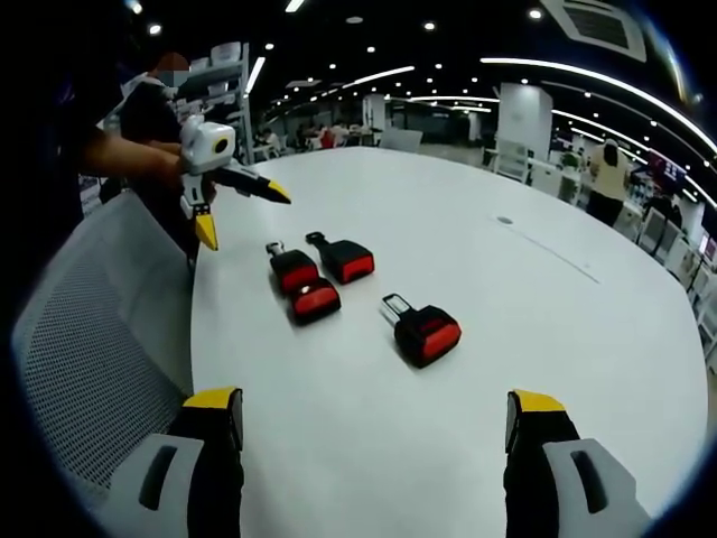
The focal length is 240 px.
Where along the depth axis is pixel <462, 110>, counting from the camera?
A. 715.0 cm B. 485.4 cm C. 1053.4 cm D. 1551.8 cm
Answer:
B
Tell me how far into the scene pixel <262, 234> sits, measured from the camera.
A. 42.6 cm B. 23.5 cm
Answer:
A
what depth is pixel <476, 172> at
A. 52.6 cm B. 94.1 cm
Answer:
B
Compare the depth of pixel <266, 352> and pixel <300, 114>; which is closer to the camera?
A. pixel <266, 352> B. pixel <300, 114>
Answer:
A
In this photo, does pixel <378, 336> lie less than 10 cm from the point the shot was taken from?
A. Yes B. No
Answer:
B
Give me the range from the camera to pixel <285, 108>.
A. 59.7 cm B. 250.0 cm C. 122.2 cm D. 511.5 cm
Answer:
D
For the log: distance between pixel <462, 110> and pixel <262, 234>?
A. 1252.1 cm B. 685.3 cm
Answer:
B
